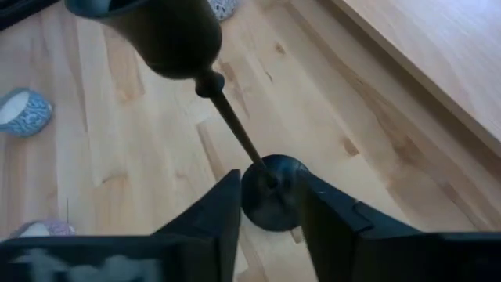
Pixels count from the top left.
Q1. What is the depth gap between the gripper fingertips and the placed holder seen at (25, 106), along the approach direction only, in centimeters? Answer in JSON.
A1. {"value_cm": 21.5}

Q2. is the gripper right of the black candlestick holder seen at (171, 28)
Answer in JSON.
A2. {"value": true}

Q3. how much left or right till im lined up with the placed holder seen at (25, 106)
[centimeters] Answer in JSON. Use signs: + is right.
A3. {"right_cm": -29.3}

